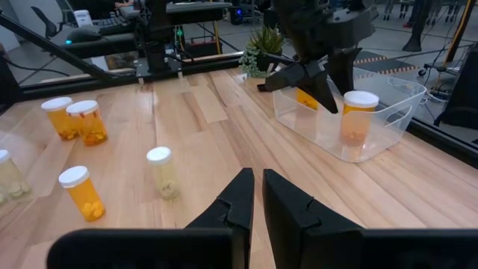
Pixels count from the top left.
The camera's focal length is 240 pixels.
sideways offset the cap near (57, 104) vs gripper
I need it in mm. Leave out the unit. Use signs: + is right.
-320
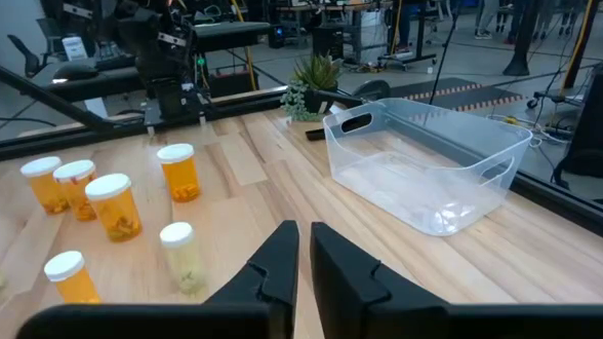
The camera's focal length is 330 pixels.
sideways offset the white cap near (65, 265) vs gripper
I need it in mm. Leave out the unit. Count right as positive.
-176
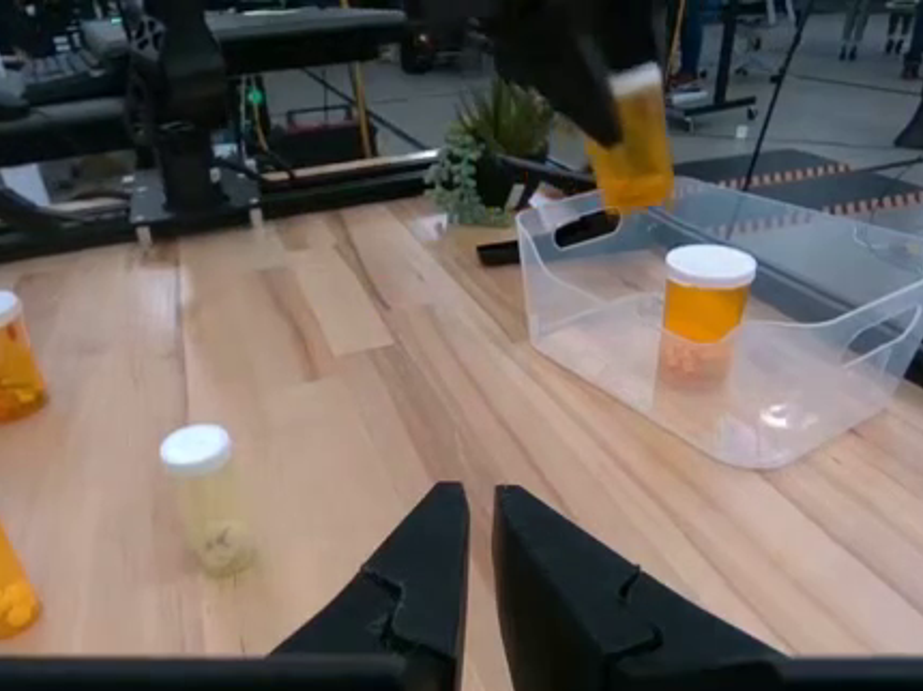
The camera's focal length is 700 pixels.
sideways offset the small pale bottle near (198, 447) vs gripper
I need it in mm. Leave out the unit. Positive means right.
-99
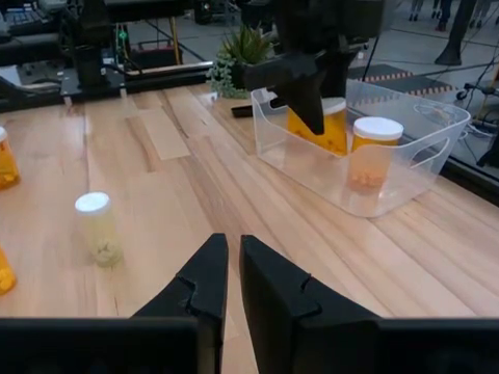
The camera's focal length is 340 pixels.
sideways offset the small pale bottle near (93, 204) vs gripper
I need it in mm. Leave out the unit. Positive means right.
-101
